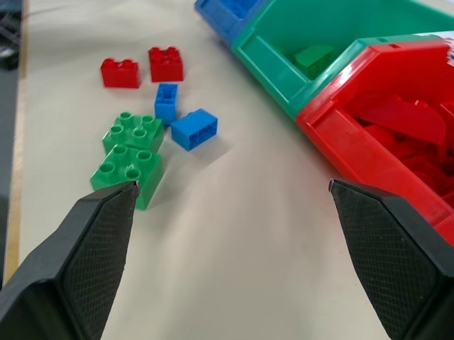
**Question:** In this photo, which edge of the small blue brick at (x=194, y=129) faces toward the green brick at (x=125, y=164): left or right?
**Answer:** Left.

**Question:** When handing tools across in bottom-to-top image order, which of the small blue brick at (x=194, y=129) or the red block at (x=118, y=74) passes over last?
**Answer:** The red block.

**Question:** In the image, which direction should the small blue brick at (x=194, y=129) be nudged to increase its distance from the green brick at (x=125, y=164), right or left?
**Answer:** Right.

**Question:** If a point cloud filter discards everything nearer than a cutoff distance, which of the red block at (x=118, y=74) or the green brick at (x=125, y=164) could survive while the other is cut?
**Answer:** The red block.

